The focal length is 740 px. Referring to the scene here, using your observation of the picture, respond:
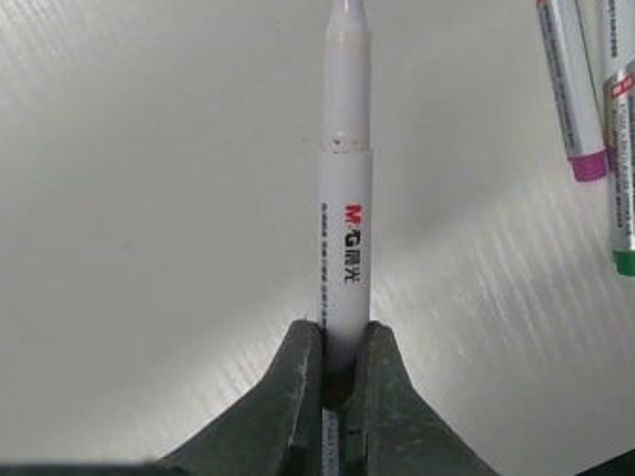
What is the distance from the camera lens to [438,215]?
0.21 meters

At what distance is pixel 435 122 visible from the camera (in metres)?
0.20

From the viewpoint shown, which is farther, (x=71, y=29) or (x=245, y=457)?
(x=71, y=29)

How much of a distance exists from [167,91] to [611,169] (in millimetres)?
121

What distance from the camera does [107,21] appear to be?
0.19 meters

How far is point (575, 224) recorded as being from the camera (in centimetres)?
20.6

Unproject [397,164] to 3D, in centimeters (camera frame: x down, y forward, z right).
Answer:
(-2.0, 20.2, 2.2)

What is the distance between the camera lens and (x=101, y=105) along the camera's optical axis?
19.9cm

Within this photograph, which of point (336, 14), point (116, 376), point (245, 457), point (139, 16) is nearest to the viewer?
point (245, 457)

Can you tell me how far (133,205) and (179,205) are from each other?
12 millimetres

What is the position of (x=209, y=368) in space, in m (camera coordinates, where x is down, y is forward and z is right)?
(0.038, 0.216, -0.031)

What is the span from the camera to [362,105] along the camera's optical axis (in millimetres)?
132

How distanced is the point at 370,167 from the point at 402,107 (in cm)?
6.9

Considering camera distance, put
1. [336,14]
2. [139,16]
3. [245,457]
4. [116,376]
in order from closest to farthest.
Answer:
[245,457], [336,14], [139,16], [116,376]

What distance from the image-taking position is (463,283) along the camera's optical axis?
0.21 m

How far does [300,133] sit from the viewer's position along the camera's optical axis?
200mm

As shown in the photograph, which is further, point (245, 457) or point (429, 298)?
point (429, 298)

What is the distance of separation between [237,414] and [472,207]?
0.409 feet

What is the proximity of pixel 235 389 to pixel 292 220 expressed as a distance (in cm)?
5.3

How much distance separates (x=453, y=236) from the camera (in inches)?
8.14

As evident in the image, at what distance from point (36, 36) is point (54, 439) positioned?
0.11 metres

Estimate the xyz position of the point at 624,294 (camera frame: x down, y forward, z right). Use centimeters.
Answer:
(1.7, 21.1, 9.0)

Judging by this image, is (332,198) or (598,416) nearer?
(332,198)
